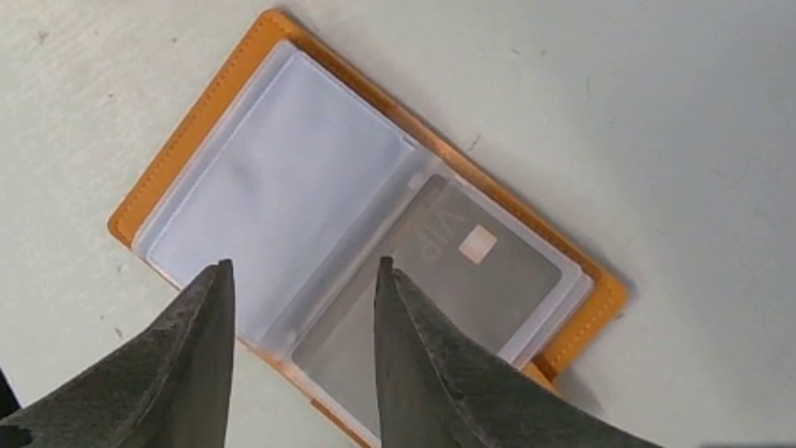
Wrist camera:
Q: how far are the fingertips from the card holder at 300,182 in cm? 13 cm away.
